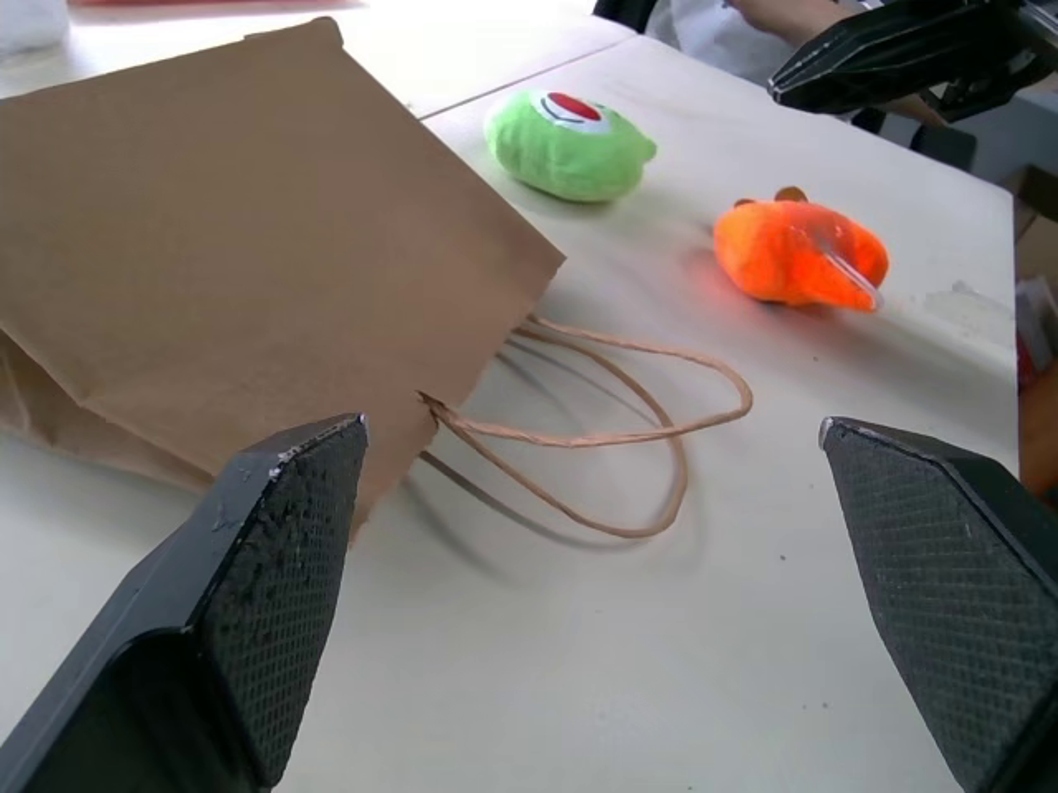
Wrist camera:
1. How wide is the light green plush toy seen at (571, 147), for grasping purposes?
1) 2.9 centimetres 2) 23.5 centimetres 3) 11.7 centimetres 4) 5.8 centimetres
4
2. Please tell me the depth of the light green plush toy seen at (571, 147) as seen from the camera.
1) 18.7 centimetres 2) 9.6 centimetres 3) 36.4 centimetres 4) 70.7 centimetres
3
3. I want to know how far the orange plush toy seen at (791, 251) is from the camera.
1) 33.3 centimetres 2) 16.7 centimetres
1
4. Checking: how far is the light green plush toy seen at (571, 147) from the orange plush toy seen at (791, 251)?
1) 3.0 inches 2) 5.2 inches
2
